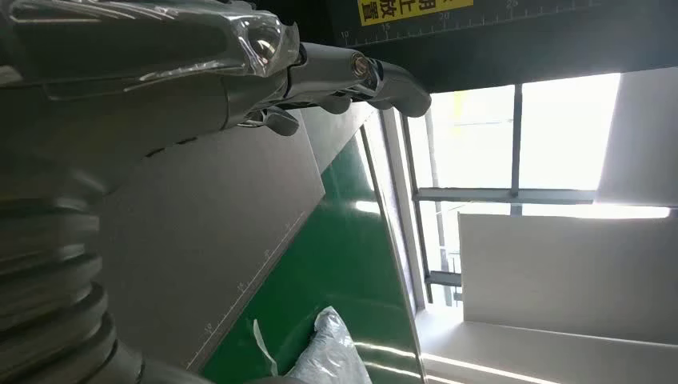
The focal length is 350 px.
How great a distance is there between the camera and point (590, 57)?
0.813 feet

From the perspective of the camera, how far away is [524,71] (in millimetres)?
269

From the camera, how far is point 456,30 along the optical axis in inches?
10.61

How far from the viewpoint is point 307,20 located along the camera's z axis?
311mm

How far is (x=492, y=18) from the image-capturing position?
256mm

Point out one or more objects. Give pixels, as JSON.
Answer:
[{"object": "plate", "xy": [216, 217]}]

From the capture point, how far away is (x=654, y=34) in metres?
0.23

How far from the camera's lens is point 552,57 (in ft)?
0.84
